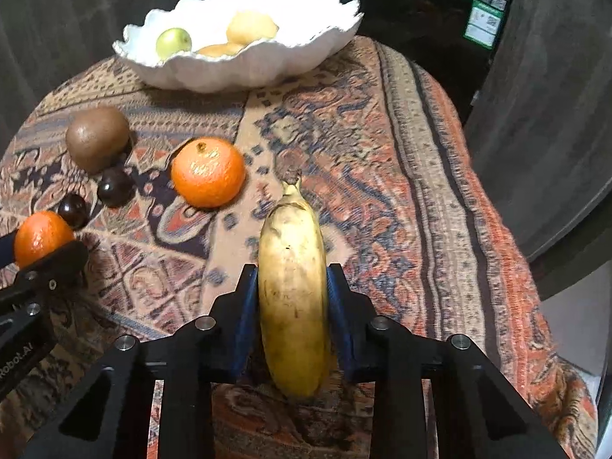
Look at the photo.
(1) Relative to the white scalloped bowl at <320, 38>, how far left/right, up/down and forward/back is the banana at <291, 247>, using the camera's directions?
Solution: Left by 1.0 in, down by 6.0 in and back by 3.3 in.
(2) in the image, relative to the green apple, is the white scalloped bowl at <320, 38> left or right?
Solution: Right.
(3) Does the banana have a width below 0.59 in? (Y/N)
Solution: N.
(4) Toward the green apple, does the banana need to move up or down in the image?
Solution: Up.
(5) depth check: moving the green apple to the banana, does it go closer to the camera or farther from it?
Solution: Closer.
